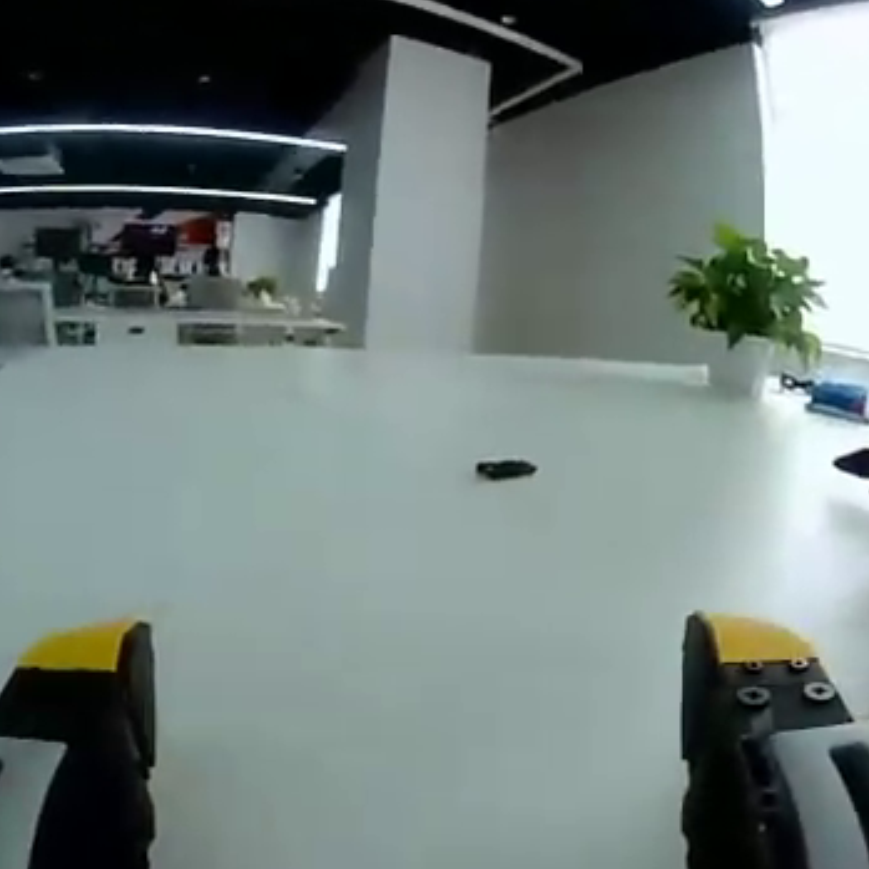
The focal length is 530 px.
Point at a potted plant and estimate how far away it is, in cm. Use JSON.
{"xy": [745, 310], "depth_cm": 90.5}
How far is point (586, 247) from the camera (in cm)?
314.6
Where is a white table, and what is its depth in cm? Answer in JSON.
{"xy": [282, 578], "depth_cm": 20.3}
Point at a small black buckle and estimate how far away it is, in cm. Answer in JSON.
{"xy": [509, 471], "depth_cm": 35.6}
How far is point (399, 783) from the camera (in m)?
0.104
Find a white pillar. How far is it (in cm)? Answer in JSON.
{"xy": [417, 207], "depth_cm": 309.1}
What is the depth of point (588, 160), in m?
3.095
